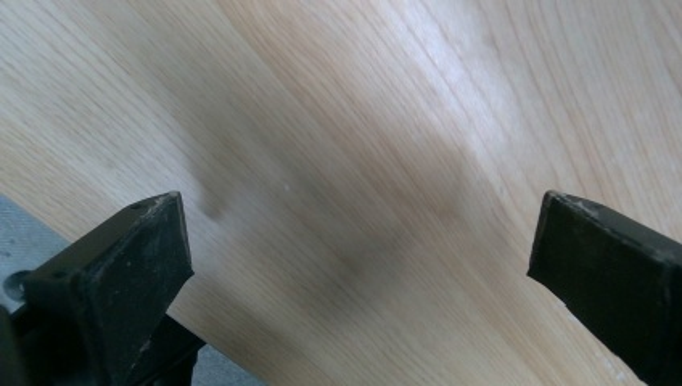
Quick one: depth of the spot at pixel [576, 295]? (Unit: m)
0.073

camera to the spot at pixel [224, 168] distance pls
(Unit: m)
0.097

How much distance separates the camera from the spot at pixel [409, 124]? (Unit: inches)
3.8

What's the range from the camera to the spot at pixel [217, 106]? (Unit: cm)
9.1

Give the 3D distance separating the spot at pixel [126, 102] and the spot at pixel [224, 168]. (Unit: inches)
1.2

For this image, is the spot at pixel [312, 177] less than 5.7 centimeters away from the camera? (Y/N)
N.

